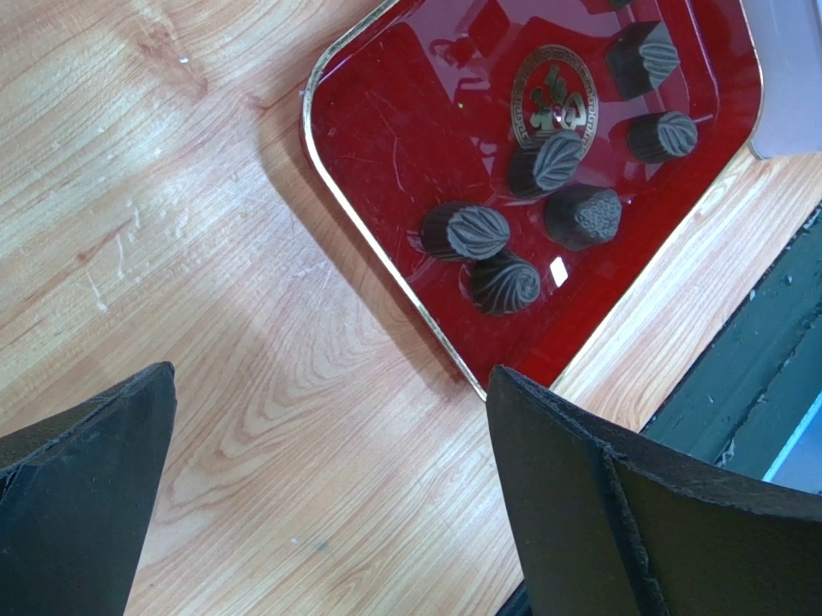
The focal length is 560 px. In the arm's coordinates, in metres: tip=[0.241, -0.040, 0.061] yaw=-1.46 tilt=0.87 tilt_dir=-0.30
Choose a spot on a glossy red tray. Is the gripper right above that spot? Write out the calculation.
Glossy red tray: at (418, 101)
Spot straight below the gripper: (261, 350)
Gap right in the image ≈ 0.062 m
Gap up in the image ≈ 0.095 m
Image right, in the arm's axes = (cos(yaw), sin(yaw)) = (cos(-1.46), sin(-1.46)) = (0.111, -0.994)
Image up, in the arm's axes = (-sin(yaw), cos(yaw)) = (0.994, 0.111)
Move = gap right * image right + gap up * image up = 0.062 * (0.111, -0.994) + 0.095 * (0.994, 0.111) = (0.101, -0.051) m
New position = tip + move = (0.241, -0.040) + (0.101, -0.051) = (0.342, -0.091) m
Distance to move = sqrt(0.101^2 + (-0.051)^2) = 0.113 m
Lined up (within 0.02 m)? 0.113 >= 0.02, so no
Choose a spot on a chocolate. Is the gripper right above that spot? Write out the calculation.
Chocolate: at (506, 285)
Spot straight below the gripper: (261, 350)
Gap right in the image ≈ 0.100 m
Gap up in the image ≈ 0.023 m
Image right, in the arm's axes = (cos(yaw), sin(yaw)) = (cos(-1.46), sin(-1.46)) = (0.111, -0.994)
Image up, in the arm's axes = (-sin(yaw), cos(yaw)) = (0.994, 0.111)
Move = gap right * image right + gap up * image up = 0.100 * (0.111, -0.994) + 0.023 * (0.994, 0.111) = (0.034, -0.097) m
New position = tip + move = (0.241, -0.040) + (0.034, -0.097) = (0.275, -0.137) m
Distance to move = sqrt(0.034^2 + (-0.097)^2) = 0.103 m
Lined up (within 0.02 m)? 0.103 >= 0.02, so no
